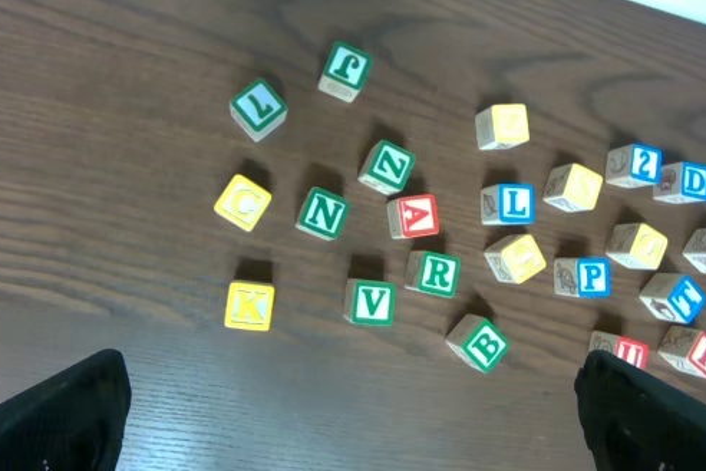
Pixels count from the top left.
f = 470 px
Horizontally in the photo, is the path from the yellow-faced cube located at (241, 204) to the light-wood cube located at (637, 243) to the right or to the left?
Answer:
right
Can you tell me whether moving the gripper 60 cm forward would leave its fingertips short of the light-wood cube located at (637, 243)?
Answer:
no
